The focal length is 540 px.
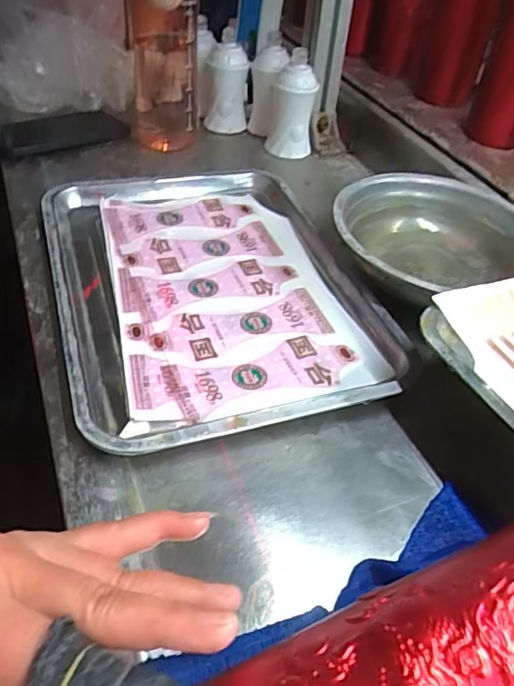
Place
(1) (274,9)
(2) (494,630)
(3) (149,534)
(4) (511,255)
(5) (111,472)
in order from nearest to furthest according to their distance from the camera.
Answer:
(2) (494,630) < (3) (149,534) < (5) (111,472) < (4) (511,255) < (1) (274,9)

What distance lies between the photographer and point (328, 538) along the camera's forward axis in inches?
12.96

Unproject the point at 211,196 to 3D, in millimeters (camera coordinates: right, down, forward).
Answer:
(-50, -163, 603)

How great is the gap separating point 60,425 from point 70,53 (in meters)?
0.565

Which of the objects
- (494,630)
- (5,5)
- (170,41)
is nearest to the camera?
(494,630)

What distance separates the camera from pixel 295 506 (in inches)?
13.47

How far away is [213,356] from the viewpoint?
0.423 m

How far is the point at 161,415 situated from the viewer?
370 millimetres

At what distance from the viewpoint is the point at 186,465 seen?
355mm

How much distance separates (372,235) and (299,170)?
0.628 ft

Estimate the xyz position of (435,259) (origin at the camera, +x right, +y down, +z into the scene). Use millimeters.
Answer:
(178, -83, 543)

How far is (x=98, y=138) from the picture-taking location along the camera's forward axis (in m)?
0.684

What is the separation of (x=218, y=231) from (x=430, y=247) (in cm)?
21.8

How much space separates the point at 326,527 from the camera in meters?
0.334

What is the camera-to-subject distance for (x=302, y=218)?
578 millimetres

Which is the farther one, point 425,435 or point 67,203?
point 67,203

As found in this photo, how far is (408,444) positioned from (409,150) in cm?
47.9

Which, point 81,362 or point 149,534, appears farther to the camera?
point 81,362

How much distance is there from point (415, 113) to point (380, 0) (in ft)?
0.834

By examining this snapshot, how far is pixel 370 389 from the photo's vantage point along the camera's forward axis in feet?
1.278

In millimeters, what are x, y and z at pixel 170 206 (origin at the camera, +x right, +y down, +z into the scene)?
(-93, -148, 588)

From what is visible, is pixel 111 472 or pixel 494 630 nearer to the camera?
pixel 494 630

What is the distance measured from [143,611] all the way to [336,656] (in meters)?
0.067
